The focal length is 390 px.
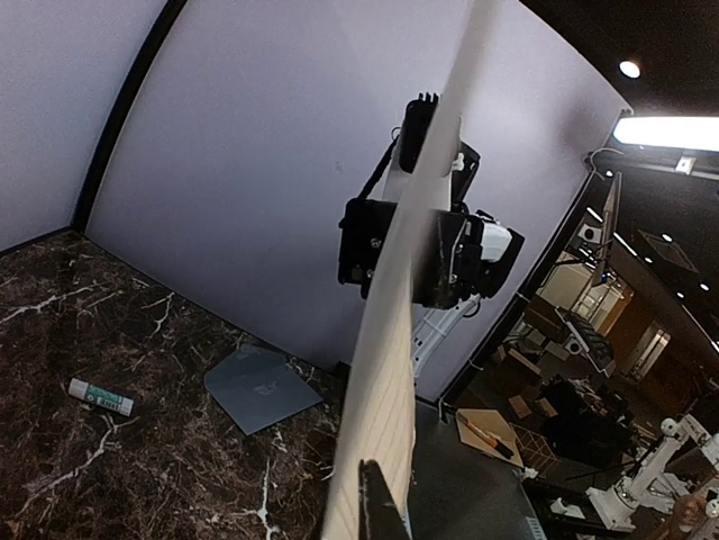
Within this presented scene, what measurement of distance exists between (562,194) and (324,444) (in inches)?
28.77

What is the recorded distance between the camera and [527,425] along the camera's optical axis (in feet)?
10.338

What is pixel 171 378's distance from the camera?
548 millimetres

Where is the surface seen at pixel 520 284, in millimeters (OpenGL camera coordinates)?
(401, -29, -848)

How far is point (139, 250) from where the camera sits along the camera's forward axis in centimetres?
81.7

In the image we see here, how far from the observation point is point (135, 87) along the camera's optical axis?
692mm

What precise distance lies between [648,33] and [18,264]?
3.125m

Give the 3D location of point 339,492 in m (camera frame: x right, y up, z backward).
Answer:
(-0.002, -0.048, -0.075)

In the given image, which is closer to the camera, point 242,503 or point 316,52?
point 242,503

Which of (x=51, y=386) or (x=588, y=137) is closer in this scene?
(x=51, y=386)

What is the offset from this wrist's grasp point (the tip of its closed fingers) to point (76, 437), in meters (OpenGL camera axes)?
(-0.330, -0.144, -0.261)

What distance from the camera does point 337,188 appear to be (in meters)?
0.783

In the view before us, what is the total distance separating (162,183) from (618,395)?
4108 mm

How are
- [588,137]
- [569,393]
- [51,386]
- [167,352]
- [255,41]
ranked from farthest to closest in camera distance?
1. [569,393]
2. [588,137]
3. [255,41]
4. [167,352]
5. [51,386]

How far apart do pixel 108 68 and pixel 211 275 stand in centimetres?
51.0

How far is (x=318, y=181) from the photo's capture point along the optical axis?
30.67 inches

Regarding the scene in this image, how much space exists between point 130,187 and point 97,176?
0.306ft

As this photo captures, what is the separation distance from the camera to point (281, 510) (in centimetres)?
43.9

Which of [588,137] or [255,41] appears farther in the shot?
[588,137]

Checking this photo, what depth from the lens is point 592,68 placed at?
69.1 centimetres

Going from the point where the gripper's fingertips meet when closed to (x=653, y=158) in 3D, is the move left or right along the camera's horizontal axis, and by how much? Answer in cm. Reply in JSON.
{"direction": "right", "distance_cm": 55.3}

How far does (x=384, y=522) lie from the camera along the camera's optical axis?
0.064 meters

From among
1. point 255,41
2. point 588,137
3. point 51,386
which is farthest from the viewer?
point 588,137

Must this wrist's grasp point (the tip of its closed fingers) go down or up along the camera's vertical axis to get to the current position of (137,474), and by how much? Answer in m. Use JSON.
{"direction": "down", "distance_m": 0.186}

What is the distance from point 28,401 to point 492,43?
3.322ft

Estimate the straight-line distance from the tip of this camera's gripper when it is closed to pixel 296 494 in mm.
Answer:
470

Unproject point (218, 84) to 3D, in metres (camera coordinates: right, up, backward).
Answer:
(-0.276, 0.391, -0.715)
